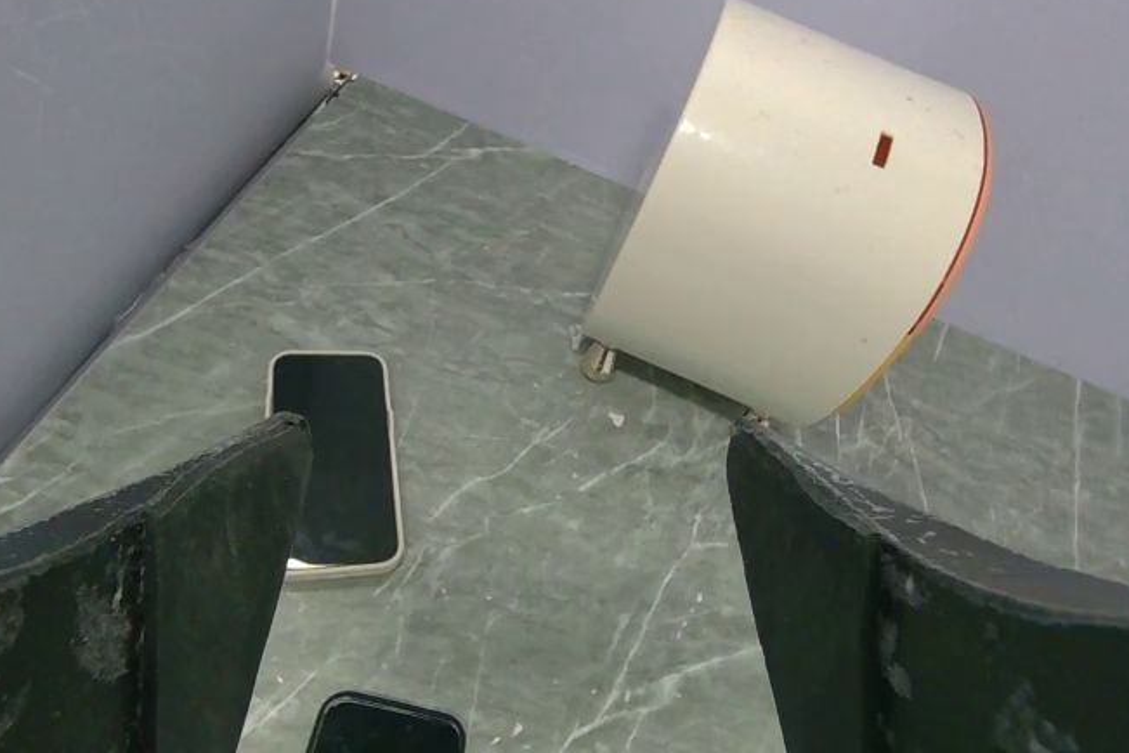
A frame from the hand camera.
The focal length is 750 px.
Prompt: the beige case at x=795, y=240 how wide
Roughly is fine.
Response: 0.17 meters

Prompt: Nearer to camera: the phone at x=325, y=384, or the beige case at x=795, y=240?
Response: The beige case

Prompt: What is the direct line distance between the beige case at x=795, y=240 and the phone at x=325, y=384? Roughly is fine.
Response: 0.30 meters

